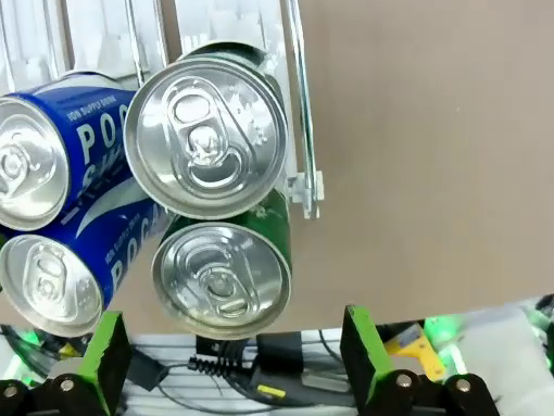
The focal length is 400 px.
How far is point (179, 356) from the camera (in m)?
0.541
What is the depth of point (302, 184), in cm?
26.0
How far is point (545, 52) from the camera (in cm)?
21.7
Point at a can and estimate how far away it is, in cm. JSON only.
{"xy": [205, 142], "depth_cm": 11.6}
